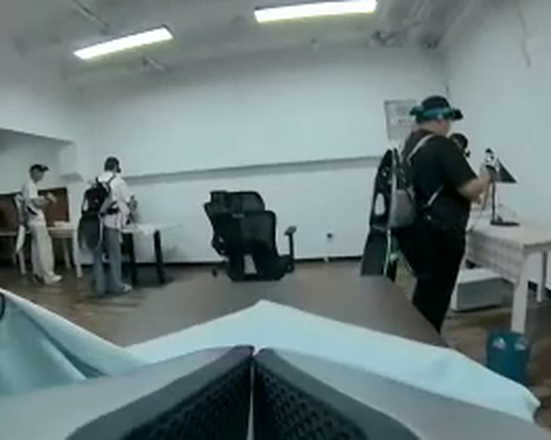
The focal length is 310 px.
Prompt: Which is closer to the camera if you compare the surface at (293,26) and the surface at (289,201)?
Response: the surface at (293,26)

Prompt: How far is the surface at (347,128) from where the picture was taken, in meters? A rough figure will do.
Response: 4.1 m

Prompt: how far the surface at (107,288) from the surface at (347,128)
In meters, please. A rough figure will do.
Response: 3.7 m

